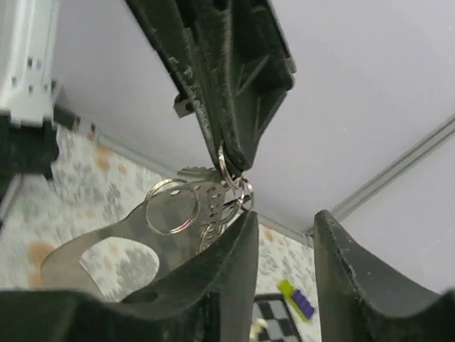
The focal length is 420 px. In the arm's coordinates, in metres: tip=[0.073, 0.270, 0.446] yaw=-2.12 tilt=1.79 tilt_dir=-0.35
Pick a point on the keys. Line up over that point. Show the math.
Keys: at (204, 197)
Spot straight below the gripper: below the picture
Offset right in the picture ~ -0.016 m
Offset up in the picture ~ 0.030 m
Picture right, in the arm's axes = (cos(yaw), sin(yaw)) = (cos(-2.12), sin(-2.12)) = (-0.522, -0.853)
Picture up, in the arm's axes = (-sin(yaw), cos(yaw)) = (0.853, -0.522)
Move = offset right * picture right + offset up * picture up = -0.016 * (-0.522, -0.853) + 0.030 * (0.853, -0.522) = (0.034, -0.002) m
Goal = tip + move = (0.073, 0.270) + (0.034, -0.002) = (0.107, 0.268) m
Length of the move = sqrt(0.034**2 + (-0.002)**2) = 0.034 m
Lined up already (within 0.02 m)? 0.034 >= 0.02, so no
